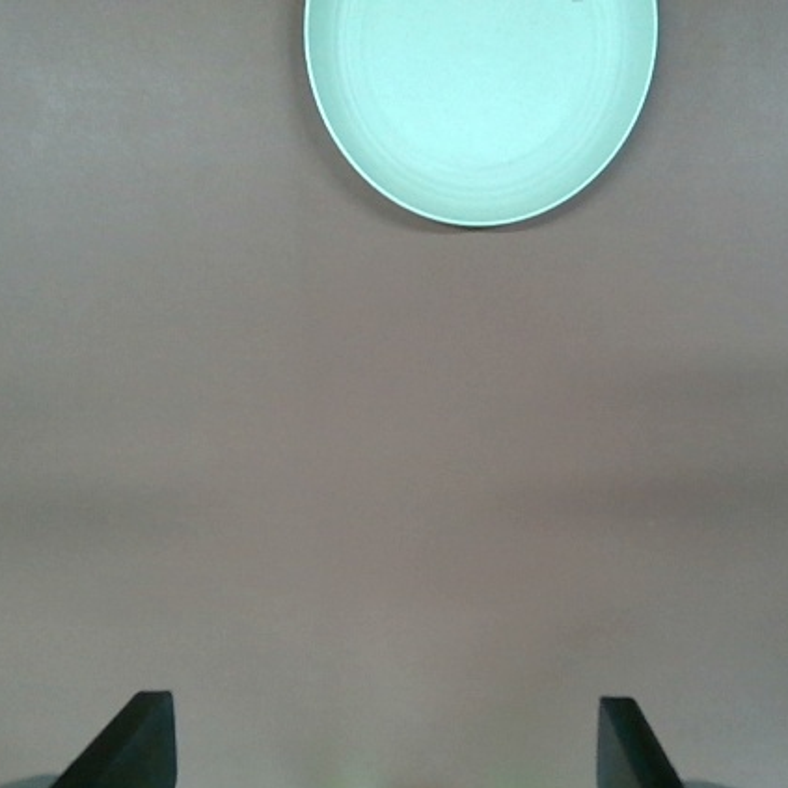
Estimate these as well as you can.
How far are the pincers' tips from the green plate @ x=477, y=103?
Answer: 435 millimetres
